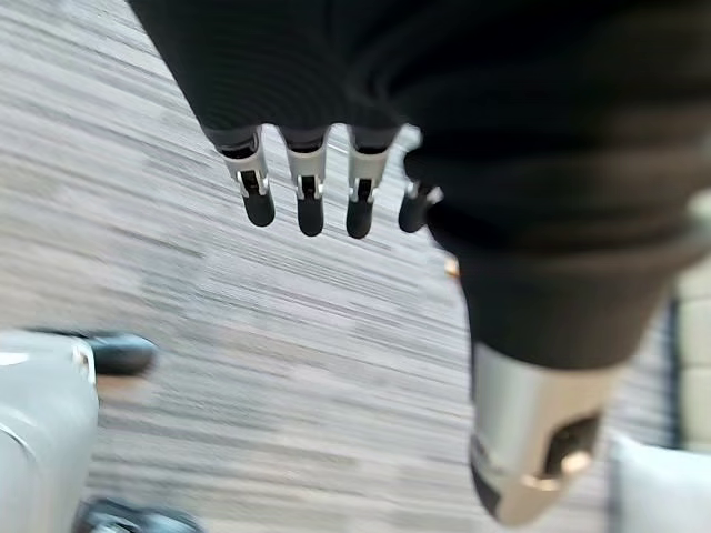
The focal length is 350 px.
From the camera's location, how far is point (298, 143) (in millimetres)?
139

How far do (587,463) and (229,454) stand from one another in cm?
60.6

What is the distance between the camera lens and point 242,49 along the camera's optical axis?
0.07 m

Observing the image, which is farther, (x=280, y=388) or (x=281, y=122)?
(x=280, y=388)

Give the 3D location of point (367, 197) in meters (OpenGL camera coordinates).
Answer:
(0.003, 0.045, -0.173)

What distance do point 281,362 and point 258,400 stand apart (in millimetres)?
72

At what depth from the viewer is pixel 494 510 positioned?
89 millimetres

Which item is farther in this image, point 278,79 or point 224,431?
point 224,431

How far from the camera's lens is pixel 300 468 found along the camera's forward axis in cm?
60.1

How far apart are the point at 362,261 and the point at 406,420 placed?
32.4cm

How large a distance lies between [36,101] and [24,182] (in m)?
0.14

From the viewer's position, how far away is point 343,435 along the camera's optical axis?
634 millimetres

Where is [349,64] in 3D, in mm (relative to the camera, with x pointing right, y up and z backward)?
(-2, 40, -63)

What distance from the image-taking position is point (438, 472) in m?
0.69

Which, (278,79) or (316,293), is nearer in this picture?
(278,79)

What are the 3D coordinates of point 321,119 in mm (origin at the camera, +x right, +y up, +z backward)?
(-10, 43, -90)

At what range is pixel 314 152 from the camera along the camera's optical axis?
0.484 ft

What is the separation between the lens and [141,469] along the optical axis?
51.9 centimetres

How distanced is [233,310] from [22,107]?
44.8 centimetres

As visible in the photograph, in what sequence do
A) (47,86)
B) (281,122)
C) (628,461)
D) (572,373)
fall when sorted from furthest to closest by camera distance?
(628,461), (47,86), (281,122), (572,373)

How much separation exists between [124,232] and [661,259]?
668 mm

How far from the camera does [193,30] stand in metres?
0.07

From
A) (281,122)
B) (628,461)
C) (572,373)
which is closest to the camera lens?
(572,373)
